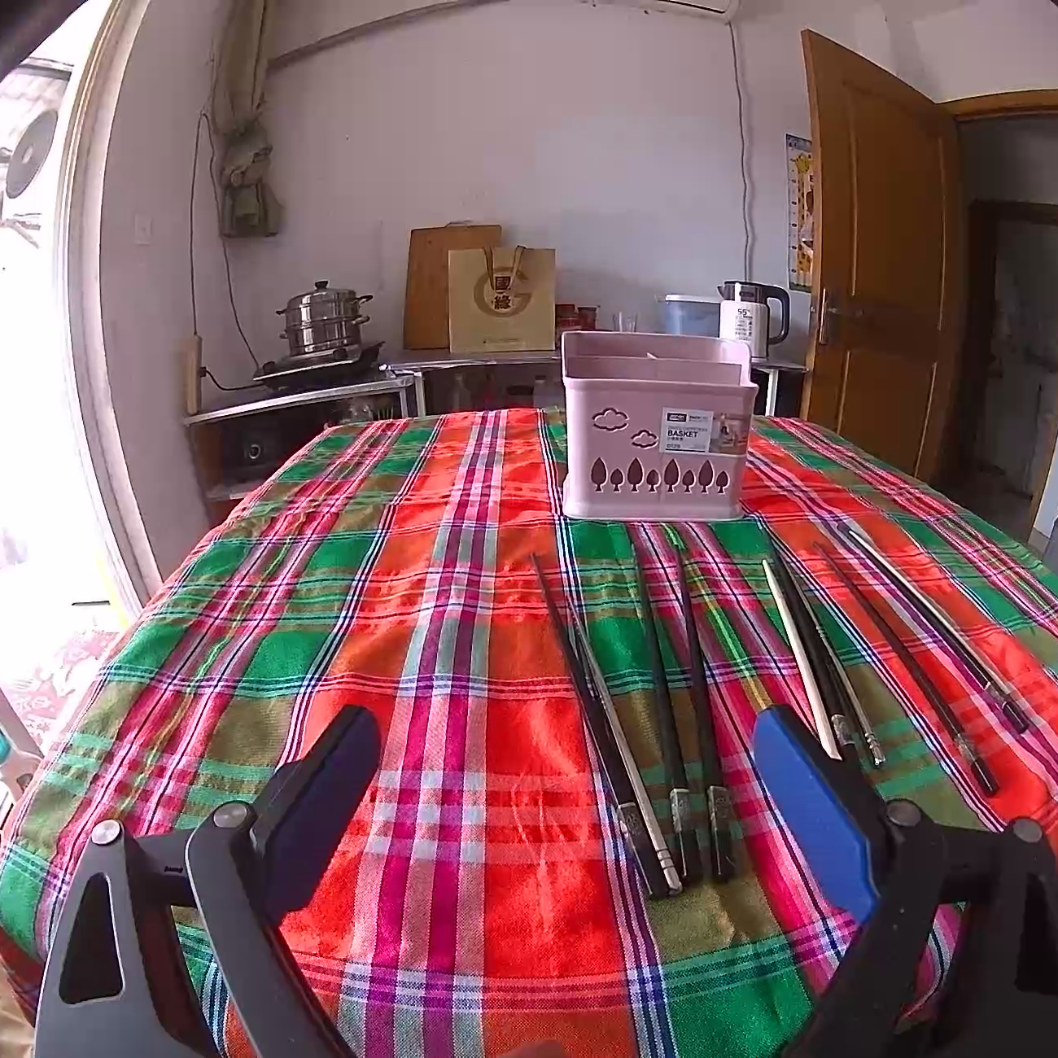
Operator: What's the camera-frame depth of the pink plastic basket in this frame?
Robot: 0.355 metres
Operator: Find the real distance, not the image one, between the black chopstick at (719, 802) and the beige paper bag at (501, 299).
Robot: 1.435 metres
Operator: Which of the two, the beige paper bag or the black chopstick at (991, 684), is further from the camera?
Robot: the beige paper bag
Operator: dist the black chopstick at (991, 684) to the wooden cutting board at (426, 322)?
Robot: 1.703 metres
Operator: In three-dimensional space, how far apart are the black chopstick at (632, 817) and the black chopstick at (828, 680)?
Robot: 0.129 metres
